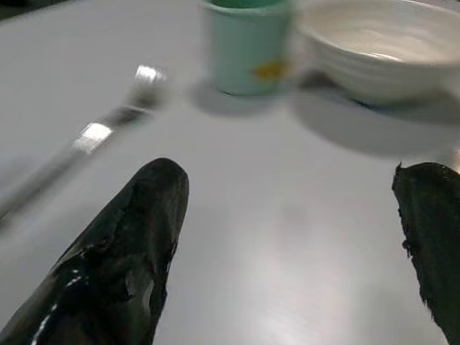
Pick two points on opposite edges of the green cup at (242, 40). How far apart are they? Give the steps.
Physical size ≈ 6.8 cm
Opposite edges: (209, 40), (287, 40)
Size in the image = 287 - 209 = 78 px
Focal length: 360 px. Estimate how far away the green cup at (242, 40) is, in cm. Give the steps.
Depth = focal length · physical size / size in the image = 360 · 6.8 / 78 = 31.4 cm
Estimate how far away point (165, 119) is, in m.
0.30
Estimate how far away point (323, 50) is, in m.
0.30
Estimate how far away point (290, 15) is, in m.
0.30
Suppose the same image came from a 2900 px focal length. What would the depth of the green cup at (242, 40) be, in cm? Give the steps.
Depth = focal length · physical size / size in the image = 2900 · 6.8 / 78 = 252.8 cm
